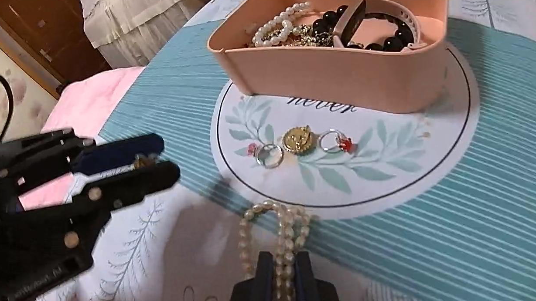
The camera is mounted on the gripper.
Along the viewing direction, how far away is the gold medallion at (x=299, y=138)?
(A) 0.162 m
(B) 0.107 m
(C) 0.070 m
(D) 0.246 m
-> A
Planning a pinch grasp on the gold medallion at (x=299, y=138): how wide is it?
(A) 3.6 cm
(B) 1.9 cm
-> B
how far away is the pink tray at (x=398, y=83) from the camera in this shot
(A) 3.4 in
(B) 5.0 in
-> B
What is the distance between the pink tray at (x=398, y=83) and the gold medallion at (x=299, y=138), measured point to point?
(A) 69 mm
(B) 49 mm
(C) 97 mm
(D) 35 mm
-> A
